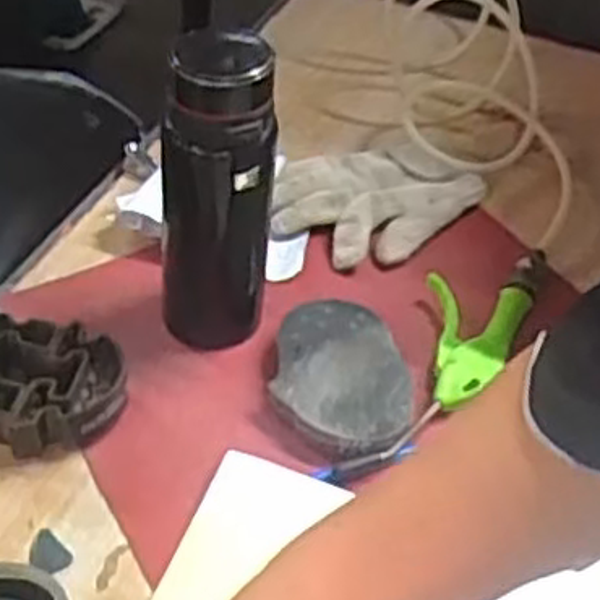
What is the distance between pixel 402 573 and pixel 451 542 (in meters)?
0.021

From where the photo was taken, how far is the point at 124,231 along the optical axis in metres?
0.856

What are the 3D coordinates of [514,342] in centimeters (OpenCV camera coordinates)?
(15.6, 3.1, 77.6)

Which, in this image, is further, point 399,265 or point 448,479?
point 399,265

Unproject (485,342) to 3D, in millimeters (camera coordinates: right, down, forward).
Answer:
(134, 31, 770)

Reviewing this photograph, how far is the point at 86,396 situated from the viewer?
69.6 cm

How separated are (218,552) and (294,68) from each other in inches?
23.24

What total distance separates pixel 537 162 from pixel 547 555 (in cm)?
63.8

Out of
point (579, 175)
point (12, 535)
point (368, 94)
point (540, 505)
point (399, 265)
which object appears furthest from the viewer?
point (368, 94)

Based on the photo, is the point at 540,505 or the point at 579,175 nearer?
the point at 540,505

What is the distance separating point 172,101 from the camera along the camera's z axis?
63.9cm

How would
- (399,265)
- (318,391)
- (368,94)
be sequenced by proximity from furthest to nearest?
(368,94) > (399,265) > (318,391)

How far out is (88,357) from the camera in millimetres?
704

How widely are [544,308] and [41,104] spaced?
2.220 ft

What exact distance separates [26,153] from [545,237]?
600 mm

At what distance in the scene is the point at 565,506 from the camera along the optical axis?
0.386m

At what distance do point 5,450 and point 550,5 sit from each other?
73.8 cm

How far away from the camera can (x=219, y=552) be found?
0.631 m

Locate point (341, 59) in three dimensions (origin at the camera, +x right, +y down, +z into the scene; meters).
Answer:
(0.042, -0.246, 1.089)

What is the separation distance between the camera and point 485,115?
1.030 metres

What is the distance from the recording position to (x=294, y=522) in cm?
65.2

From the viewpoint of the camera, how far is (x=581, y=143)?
3.265 ft
